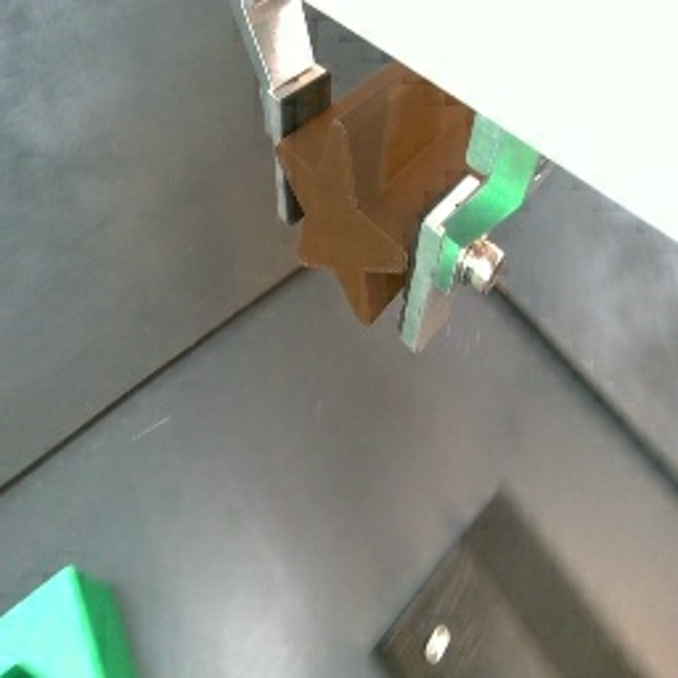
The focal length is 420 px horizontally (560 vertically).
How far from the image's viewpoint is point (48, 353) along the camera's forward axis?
280 mm

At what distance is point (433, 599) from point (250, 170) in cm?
26.6

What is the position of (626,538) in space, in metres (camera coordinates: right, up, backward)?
(0.202, -0.101, -0.281)

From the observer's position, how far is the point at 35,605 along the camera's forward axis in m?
0.21

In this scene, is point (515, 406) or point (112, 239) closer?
point (112, 239)

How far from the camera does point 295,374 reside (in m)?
0.33

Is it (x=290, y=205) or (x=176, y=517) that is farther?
(x=176, y=517)

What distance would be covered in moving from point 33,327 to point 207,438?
0.419ft

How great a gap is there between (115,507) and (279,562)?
0.381 ft

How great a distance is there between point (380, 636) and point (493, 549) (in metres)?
0.08

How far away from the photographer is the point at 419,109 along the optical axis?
127 mm

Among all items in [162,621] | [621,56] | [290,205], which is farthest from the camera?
[162,621]

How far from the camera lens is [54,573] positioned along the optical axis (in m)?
0.26

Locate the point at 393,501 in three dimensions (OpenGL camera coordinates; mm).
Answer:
(43, -83, -287)

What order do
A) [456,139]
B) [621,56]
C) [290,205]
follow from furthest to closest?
[290,205] > [456,139] > [621,56]

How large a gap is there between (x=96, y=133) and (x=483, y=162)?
0.904 ft

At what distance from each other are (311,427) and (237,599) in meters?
0.10

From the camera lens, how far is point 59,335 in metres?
0.28

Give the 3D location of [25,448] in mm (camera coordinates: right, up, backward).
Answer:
(-209, -55, -280)

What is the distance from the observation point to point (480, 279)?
10.0cm

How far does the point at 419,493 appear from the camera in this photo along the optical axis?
0.29 m

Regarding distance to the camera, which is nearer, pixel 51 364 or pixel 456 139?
pixel 456 139

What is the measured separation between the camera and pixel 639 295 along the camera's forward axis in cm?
30.3
